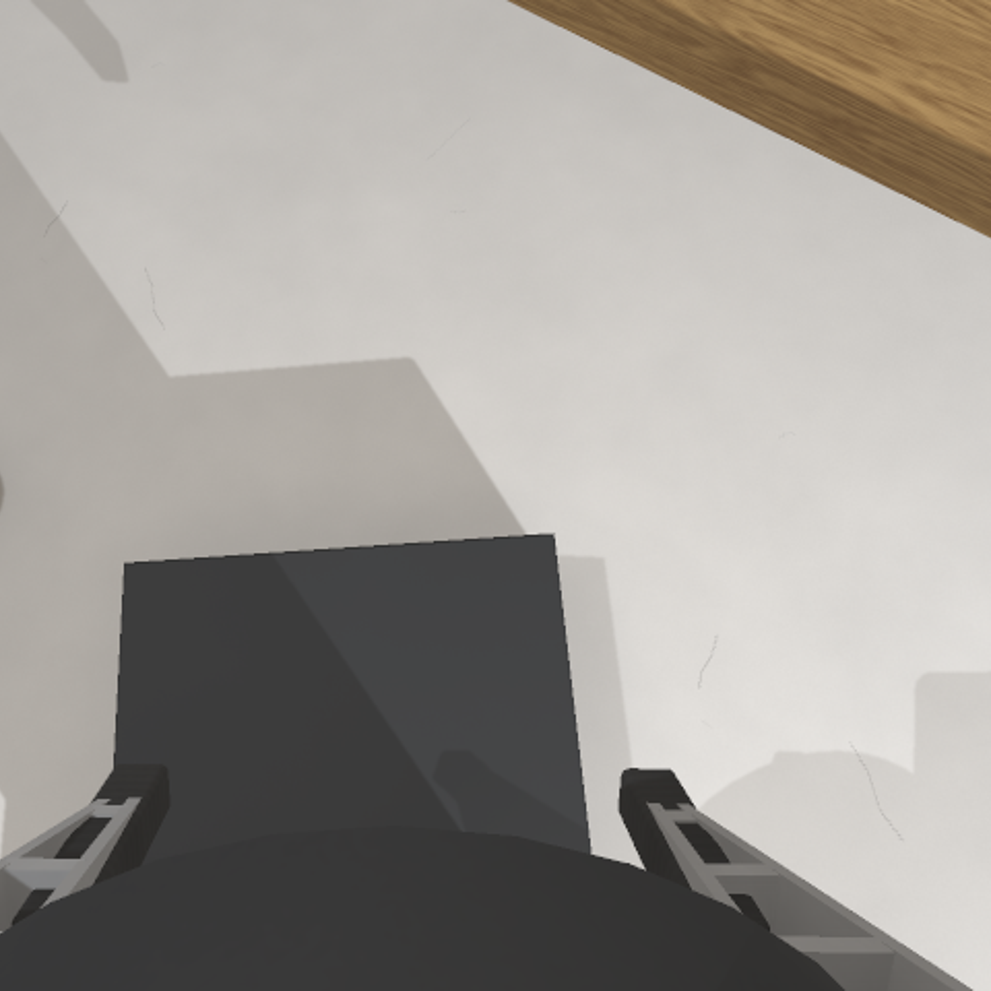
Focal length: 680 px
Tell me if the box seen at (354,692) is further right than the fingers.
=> no
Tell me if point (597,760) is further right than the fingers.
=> yes
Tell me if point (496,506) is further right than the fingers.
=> yes
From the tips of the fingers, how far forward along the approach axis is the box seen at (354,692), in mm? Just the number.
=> 75
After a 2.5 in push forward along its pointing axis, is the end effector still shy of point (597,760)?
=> yes
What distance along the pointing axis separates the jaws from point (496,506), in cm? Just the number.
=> 13.1
